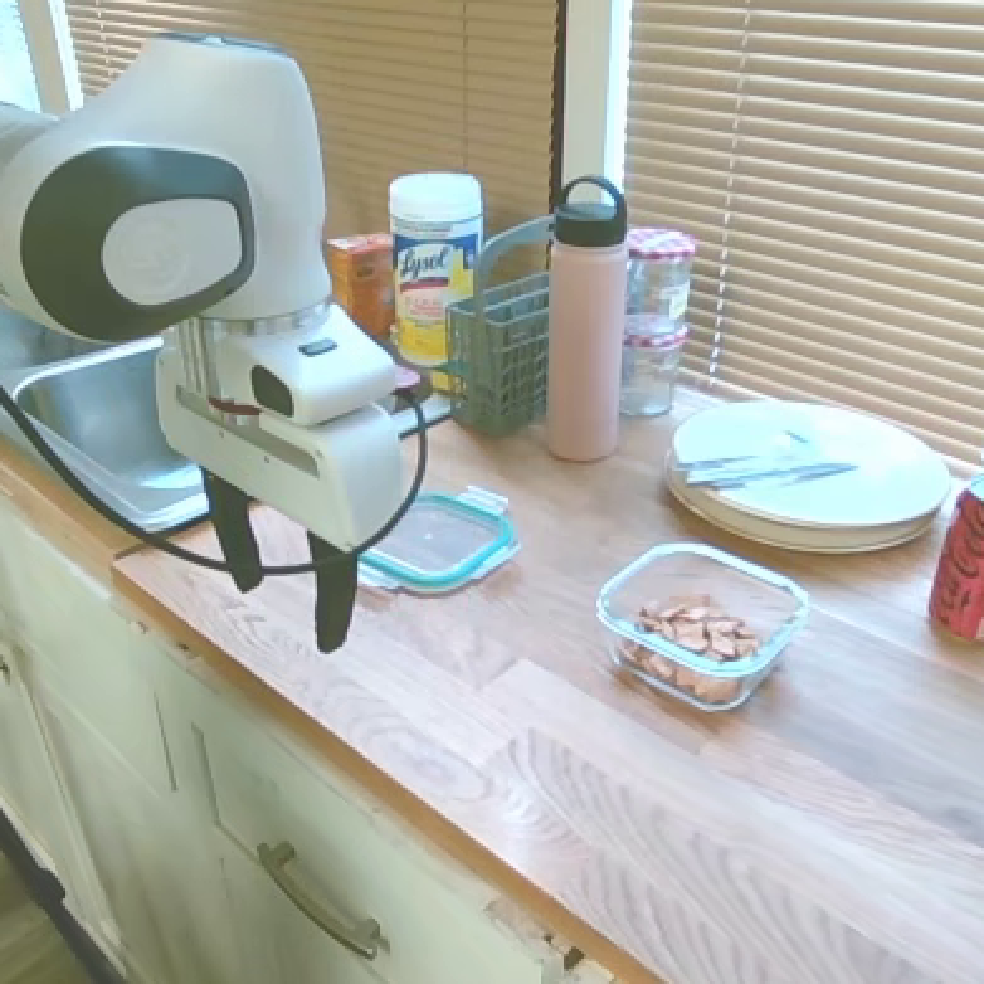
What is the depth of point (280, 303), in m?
0.509
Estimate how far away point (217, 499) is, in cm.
64.1
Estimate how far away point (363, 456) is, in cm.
51.7
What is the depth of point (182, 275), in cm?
43.9
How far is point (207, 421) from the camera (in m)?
0.597
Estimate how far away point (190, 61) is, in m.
0.445
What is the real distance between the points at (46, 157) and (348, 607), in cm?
31.0
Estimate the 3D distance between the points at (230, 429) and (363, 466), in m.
0.112
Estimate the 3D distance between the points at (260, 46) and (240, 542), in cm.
31.4
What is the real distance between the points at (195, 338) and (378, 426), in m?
0.107
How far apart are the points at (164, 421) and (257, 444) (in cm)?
10.4
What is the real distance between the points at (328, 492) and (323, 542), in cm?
4.8
